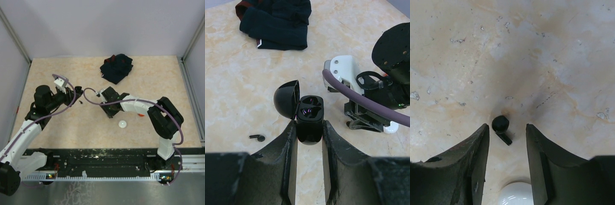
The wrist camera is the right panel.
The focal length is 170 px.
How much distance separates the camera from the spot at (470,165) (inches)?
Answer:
3.1
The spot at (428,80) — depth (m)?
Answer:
0.144
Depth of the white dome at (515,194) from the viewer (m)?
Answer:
0.173
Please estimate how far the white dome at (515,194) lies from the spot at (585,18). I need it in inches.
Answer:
6.8
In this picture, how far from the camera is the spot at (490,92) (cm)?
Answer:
14.6
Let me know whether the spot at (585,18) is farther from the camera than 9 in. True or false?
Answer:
false
